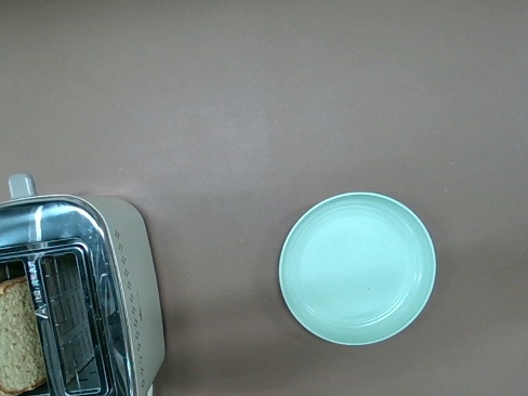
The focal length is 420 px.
depth reading for the toaster @ (x=80, y=250) - 0.390 meters
nearer item, the mint-green plate @ (x=356, y=266) vs the slice @ (x=0, y=328) - the slice
the mint-green plate @ (x=356, y=266) width, estimated - 0.199 meters
